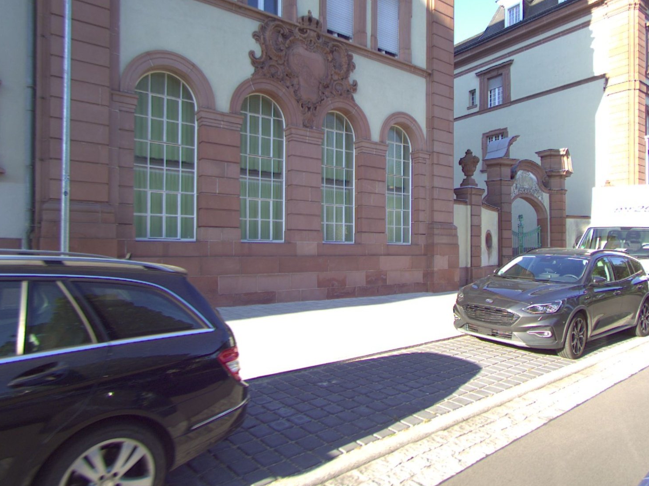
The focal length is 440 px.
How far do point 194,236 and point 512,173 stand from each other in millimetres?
14171

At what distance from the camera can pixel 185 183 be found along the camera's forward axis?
33.1ft

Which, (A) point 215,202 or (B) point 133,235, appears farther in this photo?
(A) point 215,202

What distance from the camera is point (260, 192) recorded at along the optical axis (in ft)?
35.4

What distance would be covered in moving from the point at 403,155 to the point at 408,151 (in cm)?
36

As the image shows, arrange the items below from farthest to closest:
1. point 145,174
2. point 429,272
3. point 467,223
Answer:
1. point 467,223
2. point 429,272
3. point 145,174

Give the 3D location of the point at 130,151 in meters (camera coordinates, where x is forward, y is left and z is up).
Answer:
(8.73, 3.88, 1.77)

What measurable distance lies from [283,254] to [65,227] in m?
4.74

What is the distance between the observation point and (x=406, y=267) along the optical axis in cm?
1309

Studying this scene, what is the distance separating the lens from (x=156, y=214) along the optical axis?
969 centimetres

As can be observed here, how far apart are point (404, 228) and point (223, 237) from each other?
654 cm

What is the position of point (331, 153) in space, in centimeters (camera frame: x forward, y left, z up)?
(1250, -20, 247)

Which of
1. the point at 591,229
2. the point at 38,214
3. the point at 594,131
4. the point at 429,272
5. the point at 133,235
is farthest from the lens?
the point at 594,131

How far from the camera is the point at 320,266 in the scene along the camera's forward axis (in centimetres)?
1130

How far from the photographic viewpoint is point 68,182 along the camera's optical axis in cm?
757

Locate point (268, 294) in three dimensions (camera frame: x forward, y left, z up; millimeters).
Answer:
(10403, 1322, -1195)

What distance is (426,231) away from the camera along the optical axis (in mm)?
13691

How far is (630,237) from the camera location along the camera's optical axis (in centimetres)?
1107

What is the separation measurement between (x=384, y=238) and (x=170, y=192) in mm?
5953

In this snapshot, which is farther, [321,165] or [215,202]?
[321,165]

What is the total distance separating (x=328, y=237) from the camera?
40.9 ft

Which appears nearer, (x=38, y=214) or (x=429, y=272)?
(x=38, y=214)

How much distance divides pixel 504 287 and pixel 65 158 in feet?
24.6
